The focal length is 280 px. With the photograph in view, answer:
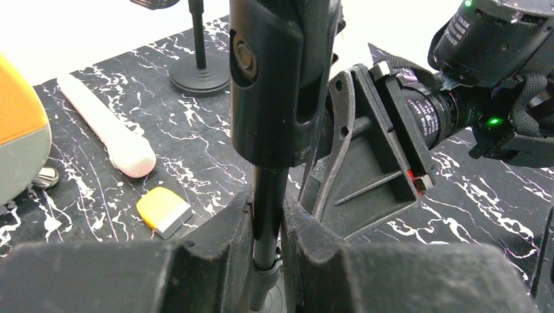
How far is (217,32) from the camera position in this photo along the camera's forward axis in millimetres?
605

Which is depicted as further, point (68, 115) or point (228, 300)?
point (68, 115)

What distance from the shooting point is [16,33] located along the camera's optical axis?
1.347ft

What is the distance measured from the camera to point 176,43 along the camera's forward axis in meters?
0.56

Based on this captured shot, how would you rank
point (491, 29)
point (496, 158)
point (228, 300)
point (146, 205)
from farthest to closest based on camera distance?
1. point (146, 205)
2. point (496, 158)
3. point (491, 29)
4. point (228, 300)

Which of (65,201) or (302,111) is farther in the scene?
(65,201)

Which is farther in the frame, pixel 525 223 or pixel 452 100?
pixel 525 223

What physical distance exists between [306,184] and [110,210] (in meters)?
0.25

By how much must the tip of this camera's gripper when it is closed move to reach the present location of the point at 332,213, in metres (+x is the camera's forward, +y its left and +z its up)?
(0.024, -0.040, -0.016)

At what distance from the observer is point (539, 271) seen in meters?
0.34

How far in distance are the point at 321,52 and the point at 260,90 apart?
0.02m

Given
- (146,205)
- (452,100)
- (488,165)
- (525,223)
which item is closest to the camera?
(452,100)

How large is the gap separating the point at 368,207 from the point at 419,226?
23.1 centimetres

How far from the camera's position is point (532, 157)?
0.22 m

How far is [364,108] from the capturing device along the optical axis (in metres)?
0.18

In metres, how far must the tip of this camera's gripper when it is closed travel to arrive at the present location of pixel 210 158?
0.26

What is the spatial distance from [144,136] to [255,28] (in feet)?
1.27

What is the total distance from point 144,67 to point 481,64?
495 mm

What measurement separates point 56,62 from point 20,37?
0.06 metres

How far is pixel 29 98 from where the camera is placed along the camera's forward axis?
251mm

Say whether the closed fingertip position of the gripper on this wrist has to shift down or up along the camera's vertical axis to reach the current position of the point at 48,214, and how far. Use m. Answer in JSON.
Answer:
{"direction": "down", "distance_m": 0.045}

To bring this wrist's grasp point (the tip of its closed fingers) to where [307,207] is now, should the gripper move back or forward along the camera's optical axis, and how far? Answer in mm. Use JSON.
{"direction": "forward", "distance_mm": 39}

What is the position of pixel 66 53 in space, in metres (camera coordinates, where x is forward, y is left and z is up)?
(0.472, 0.346, 0.179)

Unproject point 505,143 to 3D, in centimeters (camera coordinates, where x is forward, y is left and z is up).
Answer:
(21.6, -18.1, 1.3)

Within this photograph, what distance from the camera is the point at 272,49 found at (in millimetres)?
60

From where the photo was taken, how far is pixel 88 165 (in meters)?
0.36

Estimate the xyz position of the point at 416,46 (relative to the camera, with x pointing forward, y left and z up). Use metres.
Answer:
(0.627, -0.324, 0.253)
